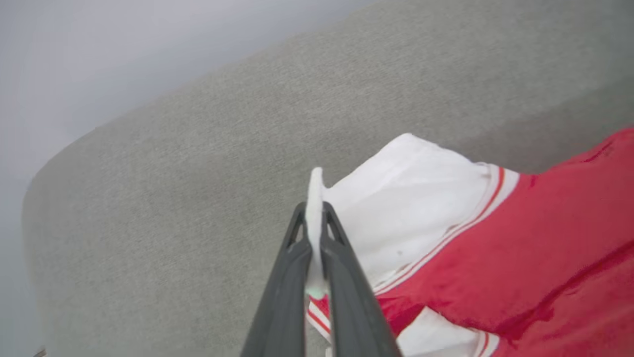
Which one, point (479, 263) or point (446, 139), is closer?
point (479, 263)

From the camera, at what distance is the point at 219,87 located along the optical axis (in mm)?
285

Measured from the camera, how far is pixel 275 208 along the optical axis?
24.3cm

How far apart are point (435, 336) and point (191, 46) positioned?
485 millimetres

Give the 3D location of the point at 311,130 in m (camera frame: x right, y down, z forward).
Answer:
(-0.004, -0.043, 0.260)

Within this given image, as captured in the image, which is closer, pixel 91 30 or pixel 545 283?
pixel 545 283

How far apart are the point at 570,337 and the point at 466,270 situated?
4.18 inches

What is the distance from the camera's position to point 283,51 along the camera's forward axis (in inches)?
11.54

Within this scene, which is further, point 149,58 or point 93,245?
point 149,58

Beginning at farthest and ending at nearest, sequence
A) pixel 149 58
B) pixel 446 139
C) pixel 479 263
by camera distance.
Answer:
pixel 149 58
pixel 446 139
pixel 479 263

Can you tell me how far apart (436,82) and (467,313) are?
22.9 cm

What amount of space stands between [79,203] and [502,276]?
43.5 centimetres

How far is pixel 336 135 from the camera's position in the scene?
257mm

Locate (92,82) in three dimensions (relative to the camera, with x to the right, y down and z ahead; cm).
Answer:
(-36.0, -14.2, 38.4)

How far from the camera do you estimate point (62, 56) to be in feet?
1.073

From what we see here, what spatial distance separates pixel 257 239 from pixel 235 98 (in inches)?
6.23

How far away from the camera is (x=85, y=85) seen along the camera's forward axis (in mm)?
382

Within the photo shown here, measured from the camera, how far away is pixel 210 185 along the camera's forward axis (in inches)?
10.00

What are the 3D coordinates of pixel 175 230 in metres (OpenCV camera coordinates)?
(-0.141, 0.061, 0.247)

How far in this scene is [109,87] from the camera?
0.402 meters

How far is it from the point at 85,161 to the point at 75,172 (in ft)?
0.060

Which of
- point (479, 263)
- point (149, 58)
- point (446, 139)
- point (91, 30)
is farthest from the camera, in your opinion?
point (149, 58)

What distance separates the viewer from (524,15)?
0.291 metres
